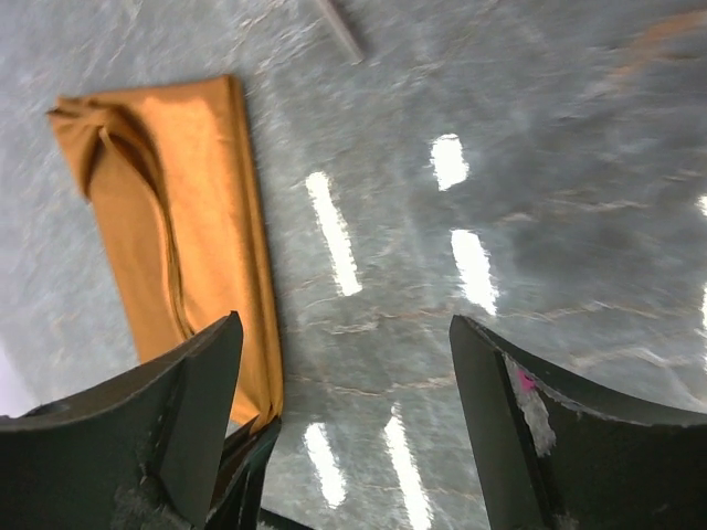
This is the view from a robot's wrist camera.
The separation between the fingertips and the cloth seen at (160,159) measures 18 cm.
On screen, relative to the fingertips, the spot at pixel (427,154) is higher.
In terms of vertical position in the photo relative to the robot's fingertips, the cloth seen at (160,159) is further up.
